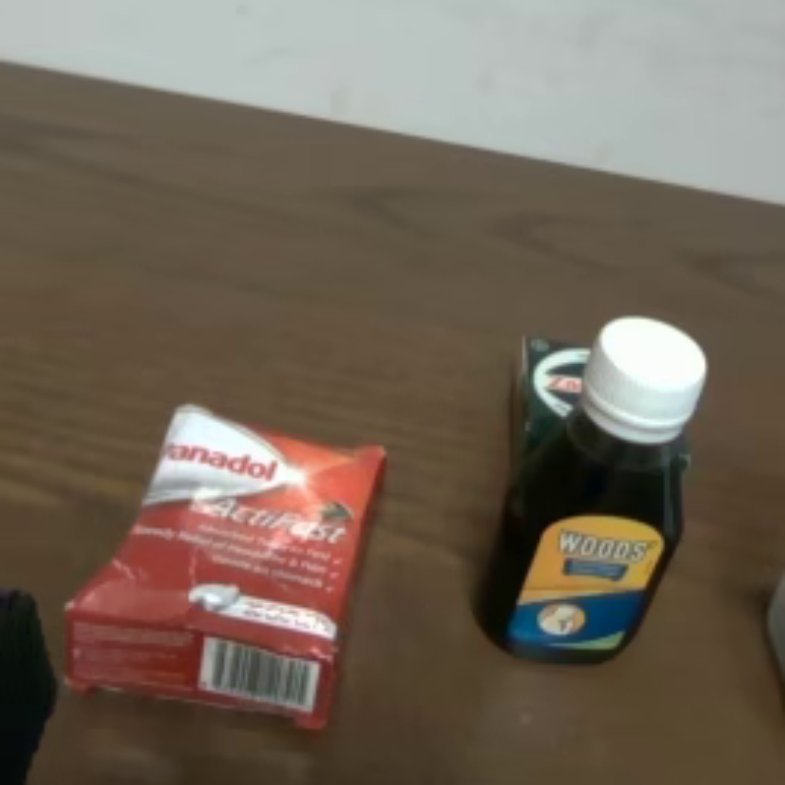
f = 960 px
| the dark bottle seen at x=594, y=500_width (cm) | 4.7 |
